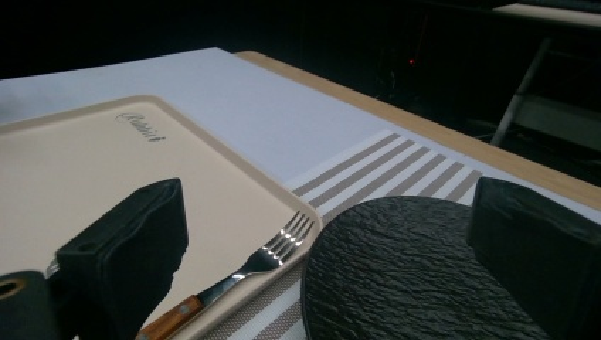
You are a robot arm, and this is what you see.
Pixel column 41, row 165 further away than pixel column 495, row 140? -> no
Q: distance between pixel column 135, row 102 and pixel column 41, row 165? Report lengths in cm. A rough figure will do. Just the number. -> 17
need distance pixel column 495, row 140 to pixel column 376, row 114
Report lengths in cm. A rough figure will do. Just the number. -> 137
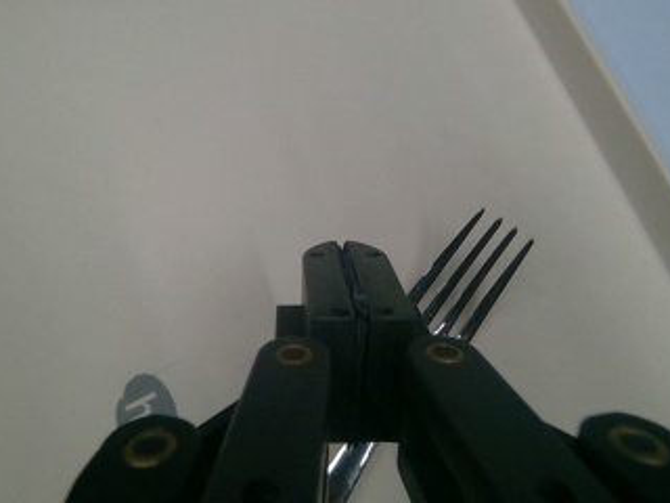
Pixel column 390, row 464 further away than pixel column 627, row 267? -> no
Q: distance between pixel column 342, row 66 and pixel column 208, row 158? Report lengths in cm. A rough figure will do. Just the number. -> 6
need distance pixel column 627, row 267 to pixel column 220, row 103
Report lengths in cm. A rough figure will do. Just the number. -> 15
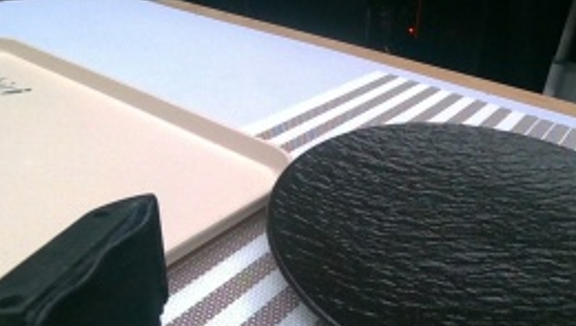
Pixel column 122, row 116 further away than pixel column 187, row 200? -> yes
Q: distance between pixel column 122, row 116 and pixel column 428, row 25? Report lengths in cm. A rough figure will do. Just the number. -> 193
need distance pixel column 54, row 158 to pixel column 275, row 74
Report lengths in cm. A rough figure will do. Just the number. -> 22
